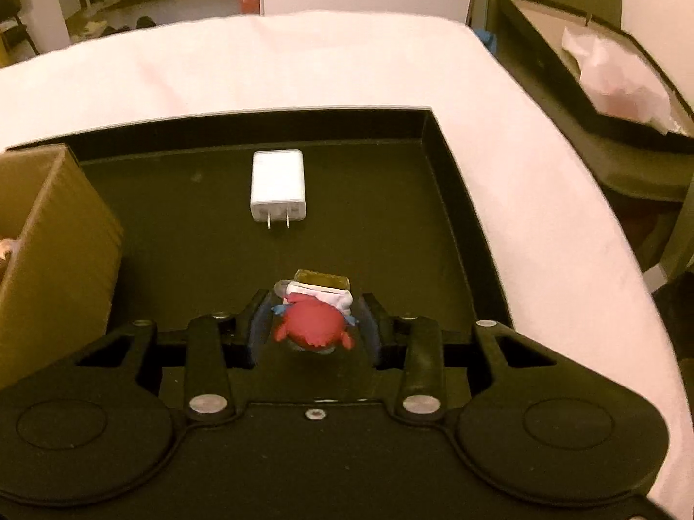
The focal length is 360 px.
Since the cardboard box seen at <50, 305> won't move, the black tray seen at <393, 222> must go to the left in the image to meet it.
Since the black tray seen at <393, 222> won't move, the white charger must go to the right in the image to meet it.
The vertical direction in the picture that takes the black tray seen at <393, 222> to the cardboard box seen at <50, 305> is down.
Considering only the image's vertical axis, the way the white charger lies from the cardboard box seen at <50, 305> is up.
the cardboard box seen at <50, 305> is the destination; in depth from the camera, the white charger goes closer
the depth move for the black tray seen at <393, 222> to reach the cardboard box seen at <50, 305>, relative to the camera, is closer
